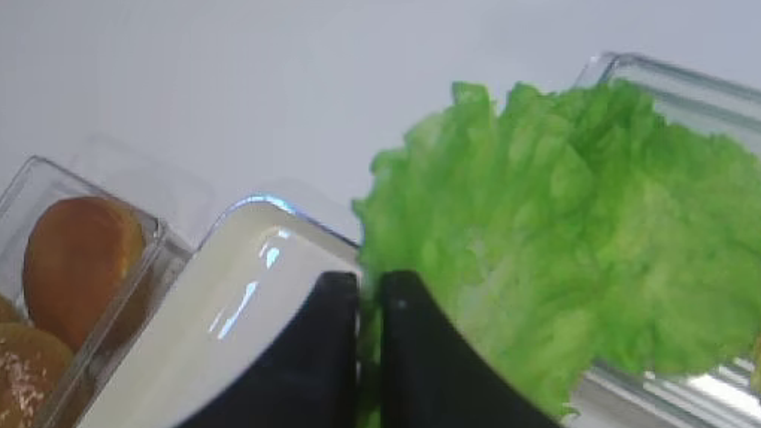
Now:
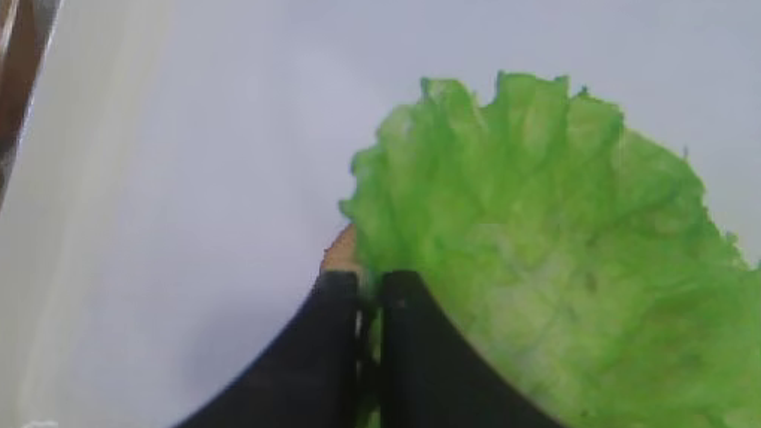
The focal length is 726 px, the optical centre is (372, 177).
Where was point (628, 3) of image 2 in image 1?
out of view
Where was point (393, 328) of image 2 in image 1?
on the gripper
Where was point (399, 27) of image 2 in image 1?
hidden
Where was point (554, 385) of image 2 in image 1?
out of view
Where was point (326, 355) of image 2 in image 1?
on the gripper
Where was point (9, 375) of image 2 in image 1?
out of view
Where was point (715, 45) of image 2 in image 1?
out of view
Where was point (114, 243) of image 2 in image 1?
out of view
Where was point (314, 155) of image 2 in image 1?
out of view
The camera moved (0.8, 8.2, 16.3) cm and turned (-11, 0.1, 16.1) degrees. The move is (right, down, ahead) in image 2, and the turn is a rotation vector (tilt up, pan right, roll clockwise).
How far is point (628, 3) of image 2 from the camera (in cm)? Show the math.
Match in image 1: out of view, so can't triangulate
Depth ≈ 19.8 cm
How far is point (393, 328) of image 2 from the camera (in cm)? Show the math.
Match in image 1: it moves with the camera, so can't triangulate
Depth ≈ 9.7 cm
